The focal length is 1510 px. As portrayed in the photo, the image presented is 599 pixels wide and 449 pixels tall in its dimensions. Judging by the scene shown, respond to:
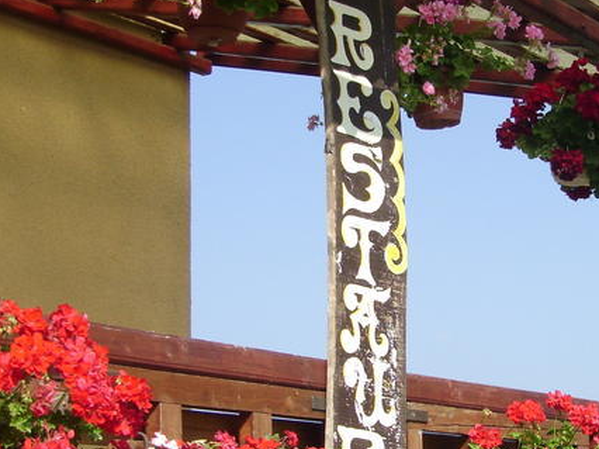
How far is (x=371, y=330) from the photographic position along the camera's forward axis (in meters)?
4.91

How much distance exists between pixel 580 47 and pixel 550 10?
40 centimetres

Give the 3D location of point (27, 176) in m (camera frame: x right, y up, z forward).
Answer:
(-1.40, 0.24, 7.99)

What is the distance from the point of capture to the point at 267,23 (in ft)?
26.2

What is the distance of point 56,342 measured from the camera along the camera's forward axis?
345 cm

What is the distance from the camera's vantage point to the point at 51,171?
8113 millimetres

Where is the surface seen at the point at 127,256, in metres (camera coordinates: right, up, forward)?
(-0.94, -0.18, 8.41)

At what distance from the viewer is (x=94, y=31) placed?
8.40 metres

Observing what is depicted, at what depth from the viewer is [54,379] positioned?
353 centimetres

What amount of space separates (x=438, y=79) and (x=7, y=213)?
2.71m

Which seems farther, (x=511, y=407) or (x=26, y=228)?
(x=26, y=228)

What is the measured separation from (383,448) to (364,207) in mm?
798

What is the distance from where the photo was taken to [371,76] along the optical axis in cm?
522

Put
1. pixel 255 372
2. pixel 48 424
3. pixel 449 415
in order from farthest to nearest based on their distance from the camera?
pixel 449 415 > pixel 255 372 > pixel 48 424

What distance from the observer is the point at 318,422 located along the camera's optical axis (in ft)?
15.8

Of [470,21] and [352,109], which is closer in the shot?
[352,109]

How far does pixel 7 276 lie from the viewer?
7.75m

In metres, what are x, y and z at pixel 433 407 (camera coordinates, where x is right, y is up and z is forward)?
(0.47, -0.64, 5.26)

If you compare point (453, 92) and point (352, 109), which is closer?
point (352, 109)

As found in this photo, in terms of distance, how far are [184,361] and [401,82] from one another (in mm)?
2107

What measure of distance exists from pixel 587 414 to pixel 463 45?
162 centimetres

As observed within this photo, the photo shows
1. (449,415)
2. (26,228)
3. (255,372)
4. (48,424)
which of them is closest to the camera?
(48,424)

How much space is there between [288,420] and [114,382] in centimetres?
128
